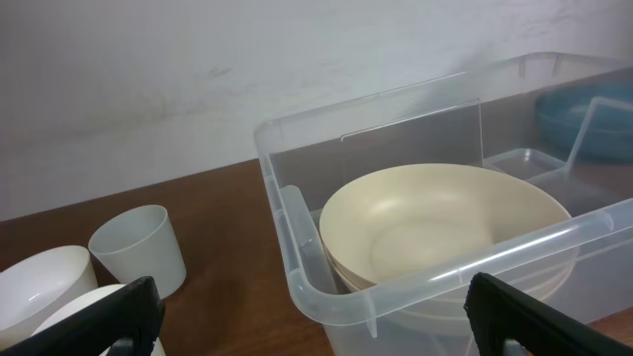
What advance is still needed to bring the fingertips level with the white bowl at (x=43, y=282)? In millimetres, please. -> 206 mm.
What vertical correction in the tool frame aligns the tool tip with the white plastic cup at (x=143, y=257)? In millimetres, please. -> Down 129 mm.
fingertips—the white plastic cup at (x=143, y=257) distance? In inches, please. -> 10.6 in.
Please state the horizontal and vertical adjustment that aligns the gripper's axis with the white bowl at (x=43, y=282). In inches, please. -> Left 12.5 in, then down 7.8 in.
